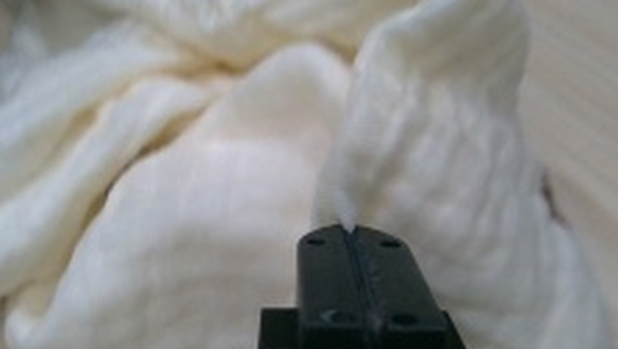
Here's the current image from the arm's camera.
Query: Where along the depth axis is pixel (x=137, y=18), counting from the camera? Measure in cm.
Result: 12.6 centimetres.
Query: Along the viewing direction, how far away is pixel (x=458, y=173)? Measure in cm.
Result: 10.0 centimetres.
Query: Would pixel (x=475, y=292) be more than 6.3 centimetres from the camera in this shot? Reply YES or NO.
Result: YES.
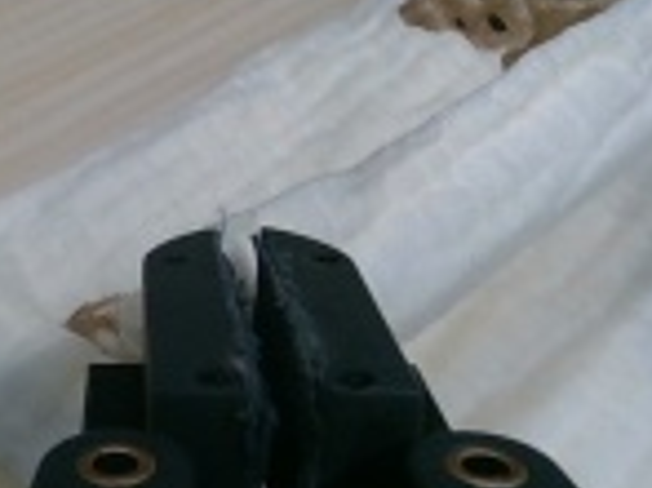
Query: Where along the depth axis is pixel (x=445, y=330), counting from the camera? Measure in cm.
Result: 19.2 centimetres.
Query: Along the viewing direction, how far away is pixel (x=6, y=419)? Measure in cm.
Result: 11.5 centimetres.
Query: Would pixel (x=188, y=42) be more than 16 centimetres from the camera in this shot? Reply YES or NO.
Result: YES.
